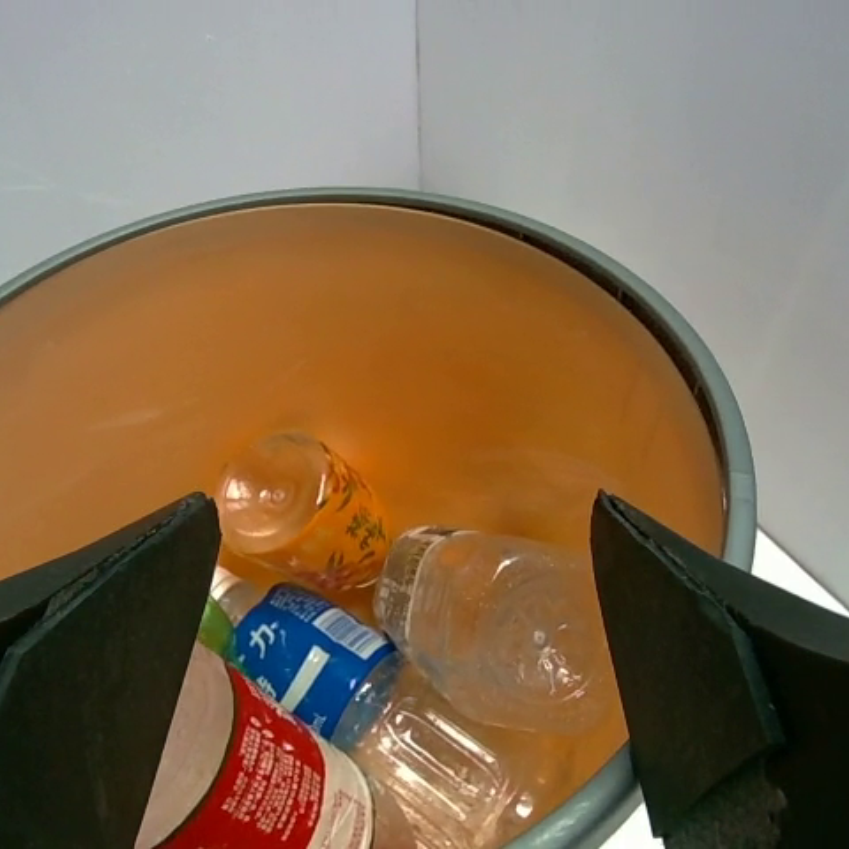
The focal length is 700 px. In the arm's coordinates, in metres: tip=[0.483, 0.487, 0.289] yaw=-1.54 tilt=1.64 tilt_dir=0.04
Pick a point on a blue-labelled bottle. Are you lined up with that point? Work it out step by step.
Blue-labelled bottle: pixel (469, 782)
Going straight down, the gripper lands at: (416, 794)
Offset right in the image: about 0.023 m
Offset up in the image: about 0.004 m
Image right, in the arm's axes = (cos(yaw), sin(yaw)) = (cos(-1.54), sin(-1.54)) = (0.031, -1.000)
Image up, in the arm's axes = (-sin(yaw), cos(yaw)) = (1.000, 0.031)
Move = offset right * image right + offset up * image up = 0.023 * (0.031, -1.000) + 0.004 * (1.000, 0.031) = (0.005, -0.023) m
Goal = tip + move = (0.483, 0.487) + (0.005, -0.023) = (0.488, 0.464) m
Length of the move = sqrt(0.005^2 + (-0.023)^2) = 0.024 m
Lined up (within 0.02 m)? 0.024 >= 0.02, so no
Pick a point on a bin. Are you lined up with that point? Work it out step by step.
Bin: pixel (499, 375)
Going straight down, the gripper lands at: (416, 794)
Offset right in the image: about 0.033 m
Offset up in the image: about 0.118 m
Image right, in the arm's axes = (cos(yaw), sin(yaw)) = (cos(-1.54), sin(-1.54)) = (0.031, -1.000)
Image up, in the arm's axes = (-sin(yaw), cos(yaw)) = (1.000, 0.031)
Move = offset right * image right + offset up * image up = 0.033 * (0.031, -1.000) + 0.118 * (1.000, 0.031) = (0.119, -0.029) m
Goal = tip + move = (0.483, 0.487) + (0.119, -0.029) = (0.602, 0.458) m
Length of the move = sqrt(0.119^2 + (-0.029)^2) = 0.122 m
Lined up (within 0.02 m)? 0.122 >= 0.02, so no
